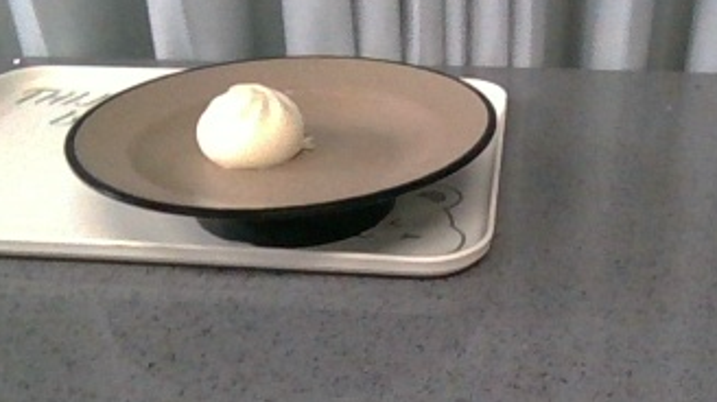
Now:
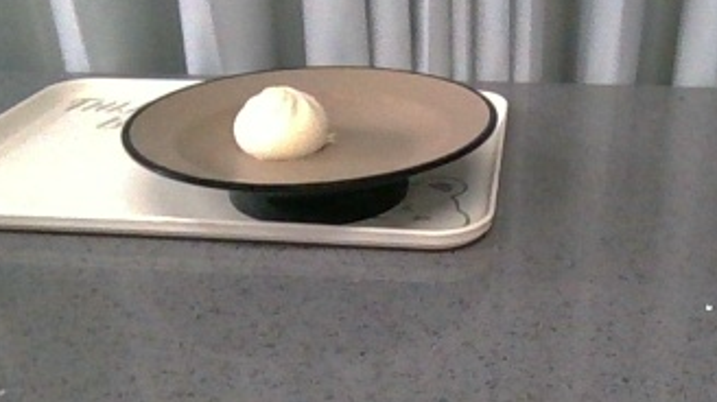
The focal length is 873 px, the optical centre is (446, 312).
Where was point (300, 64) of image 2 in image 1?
[277, 49]
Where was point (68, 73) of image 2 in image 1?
[24, 57]
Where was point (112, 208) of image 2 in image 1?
[56, 229]
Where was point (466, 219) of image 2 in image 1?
[461, 238]
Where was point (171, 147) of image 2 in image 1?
[123, 159]
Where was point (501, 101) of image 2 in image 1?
[500, 95]
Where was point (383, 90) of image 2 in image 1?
[368, 85]
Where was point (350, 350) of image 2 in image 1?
out of view
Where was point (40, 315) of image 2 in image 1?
out of view
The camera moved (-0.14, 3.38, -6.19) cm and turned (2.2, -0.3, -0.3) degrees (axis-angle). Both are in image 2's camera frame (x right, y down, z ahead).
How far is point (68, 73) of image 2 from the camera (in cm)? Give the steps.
In image 1: (24, 57)
Lens distortion: small
Corrected for the turn = (24, 57) rotated by (-2.2, 0.3, 0.3) degrees = (35, 91)
Disparity in x = 35 - 68 = -33 px
Pixels from centre = 35 - 446 = -411 px
Depth = (focal length * move right - pixels from centre * move ahead) / disparity = (873 * (-0.14) - (-411) * (-6.19)) / (-33) = (-122.22 - 2544.09) / (-33) = -2666.31 / (-33) = 80.8 cm
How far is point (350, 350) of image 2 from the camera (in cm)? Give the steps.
In image 1: out of view, so can't triangulate
Estimated depth ≈ 40.5 cm
